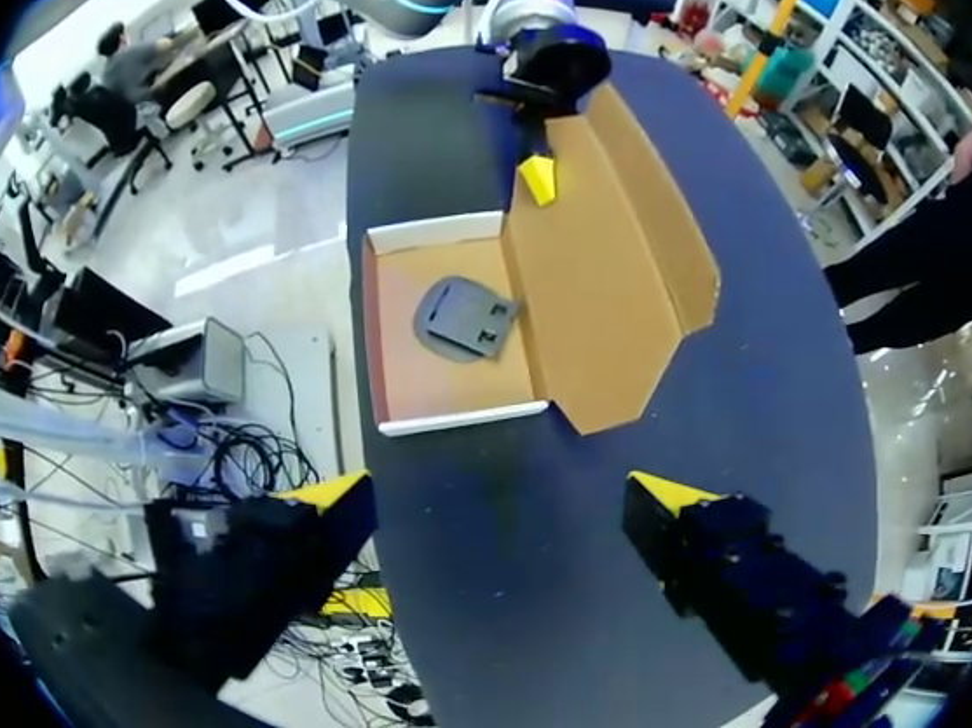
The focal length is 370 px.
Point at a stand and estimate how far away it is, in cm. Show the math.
Pixel: (466, 315)
Edge pixels: (449, 357), (476, 284)
Apparent size = √((476 − 449)² + (357 − 284)²) = 78 px
Physical size ≈ 7.5 cm
Distance = focal length × physical size / apparent size = 370 × 7.5 / 78 = 35.6 cm
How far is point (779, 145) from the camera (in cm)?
162.0
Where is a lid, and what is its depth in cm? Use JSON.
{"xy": [609, 264], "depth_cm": 23.0}
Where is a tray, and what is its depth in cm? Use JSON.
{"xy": [444, 419], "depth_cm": 28.7}
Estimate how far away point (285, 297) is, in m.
1.18
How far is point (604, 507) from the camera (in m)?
0.30
